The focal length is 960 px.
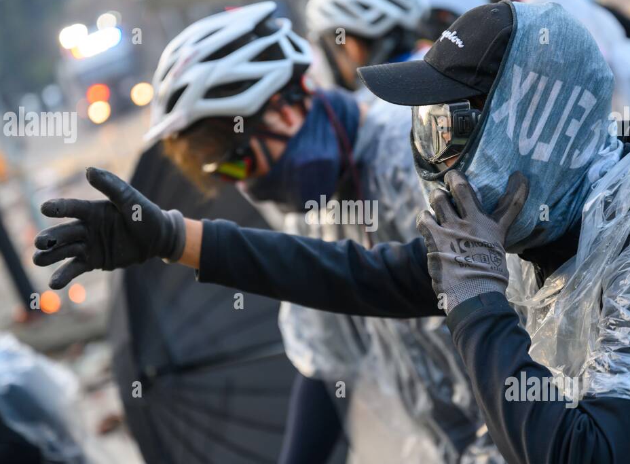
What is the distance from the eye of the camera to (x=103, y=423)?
272 inches

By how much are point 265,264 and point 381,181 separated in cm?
88

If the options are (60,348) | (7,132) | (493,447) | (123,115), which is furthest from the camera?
(123,115)

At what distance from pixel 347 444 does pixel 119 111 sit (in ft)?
76.5

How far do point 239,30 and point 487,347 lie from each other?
1.66m

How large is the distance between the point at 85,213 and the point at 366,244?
1252 millimetres

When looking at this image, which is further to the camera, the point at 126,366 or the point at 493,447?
the point at 126,366

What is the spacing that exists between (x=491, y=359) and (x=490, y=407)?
8 centimetres

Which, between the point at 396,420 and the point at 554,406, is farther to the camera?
the point at 396,420

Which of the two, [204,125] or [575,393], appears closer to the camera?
[575,393]

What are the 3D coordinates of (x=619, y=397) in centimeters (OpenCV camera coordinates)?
(51, 28, 159)

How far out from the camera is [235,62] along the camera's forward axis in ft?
9.59

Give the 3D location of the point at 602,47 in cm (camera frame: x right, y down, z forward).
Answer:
(134, -86, 448)

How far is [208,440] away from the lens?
3654mm

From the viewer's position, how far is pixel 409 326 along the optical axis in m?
3.03

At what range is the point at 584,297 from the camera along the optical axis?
182 cm

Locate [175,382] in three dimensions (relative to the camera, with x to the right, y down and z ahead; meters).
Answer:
(-0.52, 0.56, 3.59)

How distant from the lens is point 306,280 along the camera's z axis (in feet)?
7.50

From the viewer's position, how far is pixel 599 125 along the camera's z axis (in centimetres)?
188

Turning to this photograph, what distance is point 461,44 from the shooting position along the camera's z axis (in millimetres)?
1823

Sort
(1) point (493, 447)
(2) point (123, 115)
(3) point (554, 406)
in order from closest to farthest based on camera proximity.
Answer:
(3) point (554, 406)
(1) point (493, 447)
(2) point (123, 115)

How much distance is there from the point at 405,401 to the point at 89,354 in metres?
5.64

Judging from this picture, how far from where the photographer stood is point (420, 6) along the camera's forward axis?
393 centimetres
